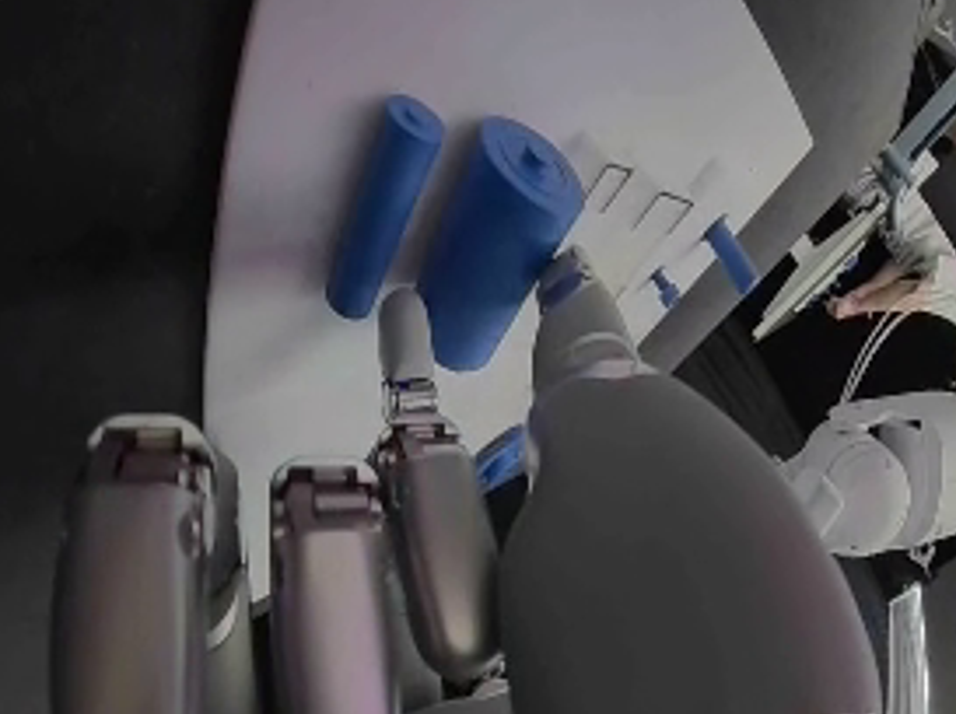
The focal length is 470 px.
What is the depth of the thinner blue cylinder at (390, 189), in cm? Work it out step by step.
True span ≈ 4.9 cm
Edge pixels: (347, 317), (420, 102)
Span in the image = √((420 - 347)² + (317 - 102)²) = 227 px
Distance = focal length · true span / span in the image = 470 · 4.9 / 227 = 10.1 cm
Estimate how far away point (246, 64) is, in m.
0.069
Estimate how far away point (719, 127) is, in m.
0.190
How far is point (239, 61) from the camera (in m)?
0.070
